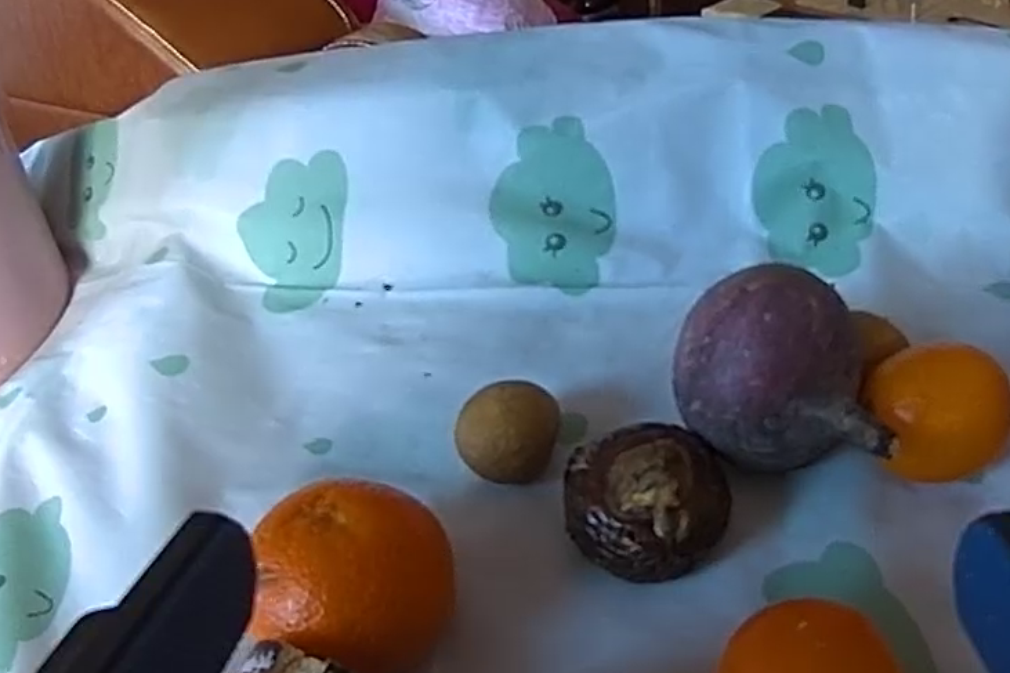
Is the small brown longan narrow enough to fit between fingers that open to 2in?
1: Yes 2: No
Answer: 1
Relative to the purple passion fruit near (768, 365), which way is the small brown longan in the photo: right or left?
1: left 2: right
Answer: 1
